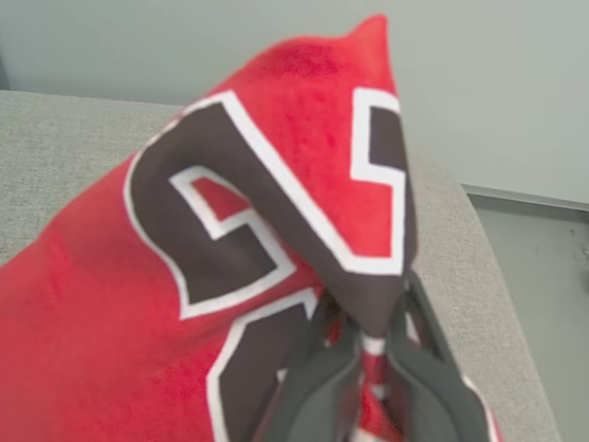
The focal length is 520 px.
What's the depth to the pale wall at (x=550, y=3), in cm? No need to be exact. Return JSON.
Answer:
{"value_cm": 58}
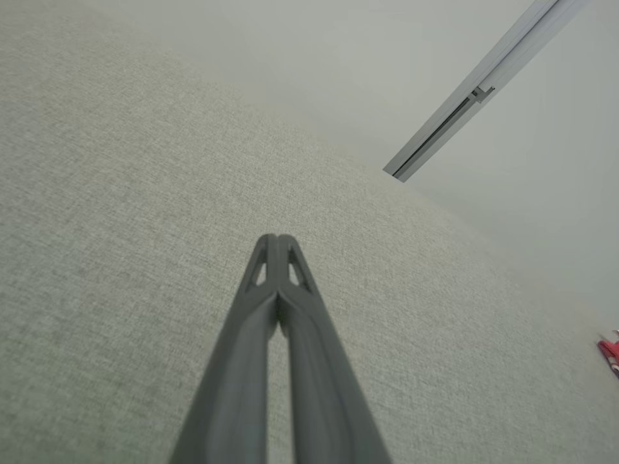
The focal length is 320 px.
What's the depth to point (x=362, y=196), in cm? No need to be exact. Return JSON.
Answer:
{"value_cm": 32}
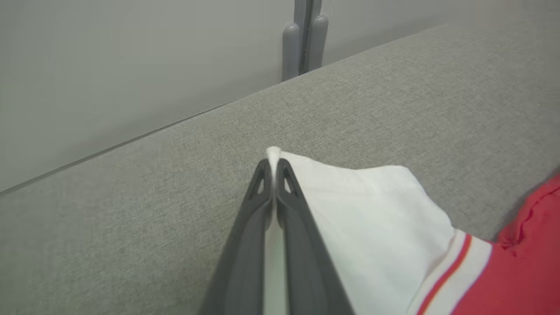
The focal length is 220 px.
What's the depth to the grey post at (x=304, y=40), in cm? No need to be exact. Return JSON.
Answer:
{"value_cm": 50}
